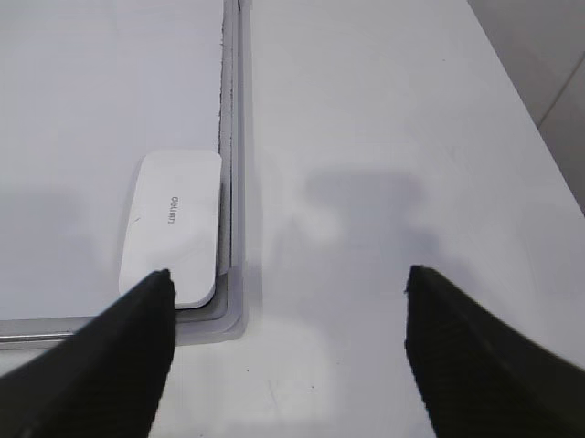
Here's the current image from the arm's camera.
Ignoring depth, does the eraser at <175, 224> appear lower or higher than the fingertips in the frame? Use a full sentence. The eraser at <175, 224> is higher in the frame.
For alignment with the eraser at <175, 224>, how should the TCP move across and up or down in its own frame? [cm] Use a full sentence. The in-plane displacement from the gripper axis to the eraser at <175, 224> amounts to 7.6cm to the left and 6.7cm down.
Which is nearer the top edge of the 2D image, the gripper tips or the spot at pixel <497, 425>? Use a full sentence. The gripper tips are closer to the top edge than the spot at pixel <497, 425>.
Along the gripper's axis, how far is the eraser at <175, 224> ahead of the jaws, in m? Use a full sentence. Projected onto the approach axis, the distance from the fingertips to the eraser at <175, 224> comes to 0.175m.
